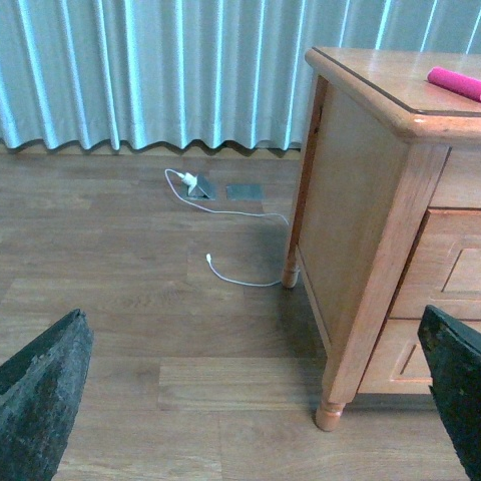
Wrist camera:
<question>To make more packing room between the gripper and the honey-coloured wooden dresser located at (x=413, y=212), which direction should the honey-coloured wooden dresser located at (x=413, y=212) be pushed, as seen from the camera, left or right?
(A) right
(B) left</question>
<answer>(A)</answer>
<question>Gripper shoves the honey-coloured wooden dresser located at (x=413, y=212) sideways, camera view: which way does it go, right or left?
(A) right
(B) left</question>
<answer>(A)</answer>
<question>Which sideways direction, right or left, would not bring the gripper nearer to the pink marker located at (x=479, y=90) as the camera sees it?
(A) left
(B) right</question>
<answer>(A)</answer>
